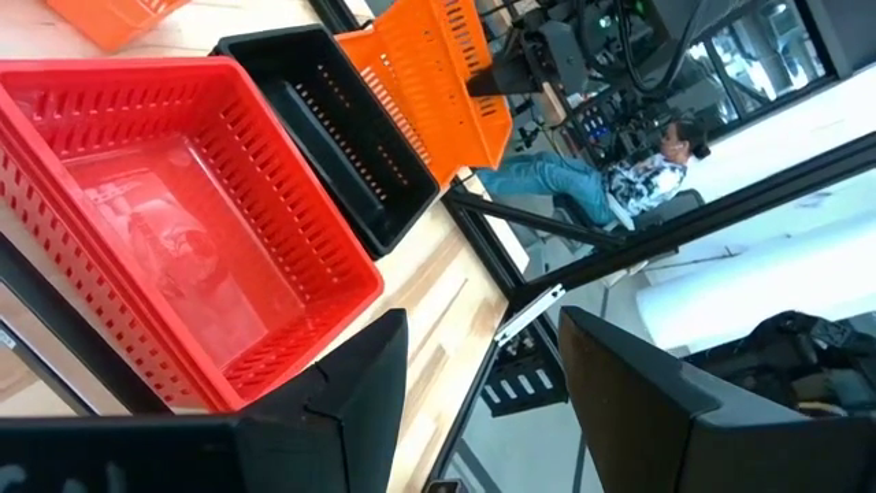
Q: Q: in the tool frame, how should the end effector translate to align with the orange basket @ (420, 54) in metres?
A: left by 0.032 m and up by 0.088 m
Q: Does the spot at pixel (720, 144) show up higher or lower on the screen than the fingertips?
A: higher
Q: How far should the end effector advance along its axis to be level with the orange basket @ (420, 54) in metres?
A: about 0.364 m
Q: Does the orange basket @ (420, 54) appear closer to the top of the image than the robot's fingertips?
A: yes
